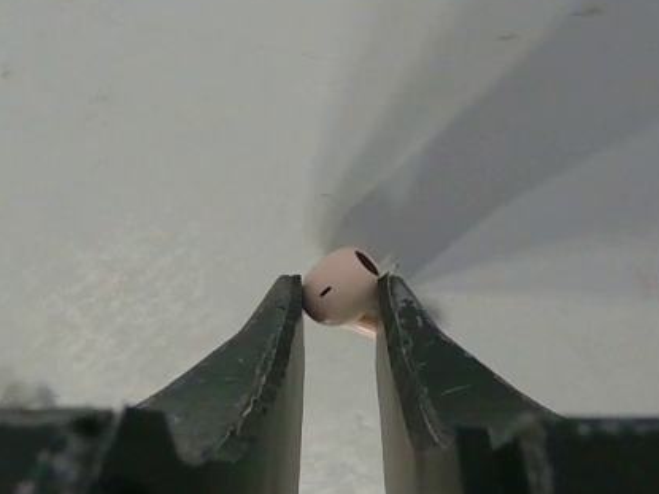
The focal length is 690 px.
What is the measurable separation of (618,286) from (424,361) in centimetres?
6.7

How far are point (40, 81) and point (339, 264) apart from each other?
0.268 ft

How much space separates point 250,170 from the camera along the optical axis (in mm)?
153

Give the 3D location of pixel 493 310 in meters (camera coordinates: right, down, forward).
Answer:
(0.036, 0.014, 0.152)

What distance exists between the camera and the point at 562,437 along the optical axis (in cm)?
3.4

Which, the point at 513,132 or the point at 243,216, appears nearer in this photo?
the point at 513,132

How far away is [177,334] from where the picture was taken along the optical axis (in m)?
0.178

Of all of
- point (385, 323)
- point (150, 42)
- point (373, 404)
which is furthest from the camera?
point (150, 42)

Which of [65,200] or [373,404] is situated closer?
[373,404]

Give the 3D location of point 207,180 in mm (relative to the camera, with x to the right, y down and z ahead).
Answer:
(-28, -15, 157)

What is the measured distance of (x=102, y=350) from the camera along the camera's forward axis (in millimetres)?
186

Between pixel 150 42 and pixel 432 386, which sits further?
pixel 150 42

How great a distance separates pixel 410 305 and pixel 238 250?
5.6 centimetres

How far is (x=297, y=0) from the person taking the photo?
13.4 centimetres

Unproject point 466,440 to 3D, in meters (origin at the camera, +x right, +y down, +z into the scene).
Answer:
(0.007, 0.010, 0.034)

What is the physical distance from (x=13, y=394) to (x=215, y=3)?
0.433 ft

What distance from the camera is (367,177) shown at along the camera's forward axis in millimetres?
146

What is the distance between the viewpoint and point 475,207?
14.3 centimetres

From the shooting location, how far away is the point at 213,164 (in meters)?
0.154

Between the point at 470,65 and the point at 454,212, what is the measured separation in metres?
0.031

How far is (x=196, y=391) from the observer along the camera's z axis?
8.6cm

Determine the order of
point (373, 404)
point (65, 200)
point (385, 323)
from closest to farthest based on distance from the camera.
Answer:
point (373, 404)
point (385, 323)
point (65, 200)

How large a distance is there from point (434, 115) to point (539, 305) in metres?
0.048
